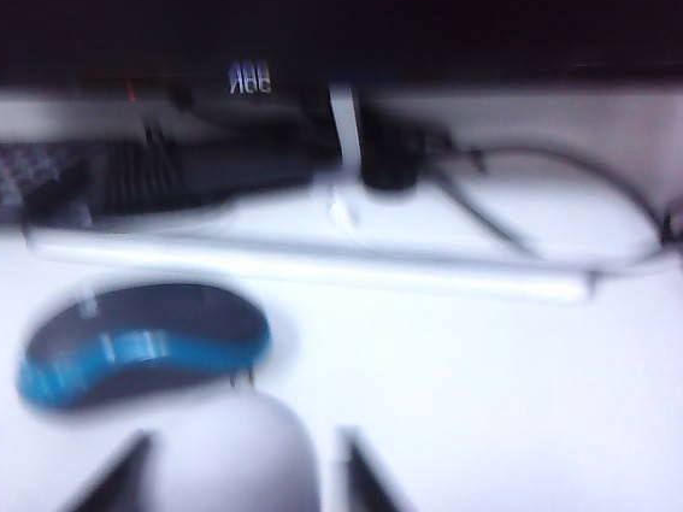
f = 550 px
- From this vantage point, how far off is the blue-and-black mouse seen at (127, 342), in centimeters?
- 19.6 cm
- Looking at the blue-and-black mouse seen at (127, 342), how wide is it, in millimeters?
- 41 mm
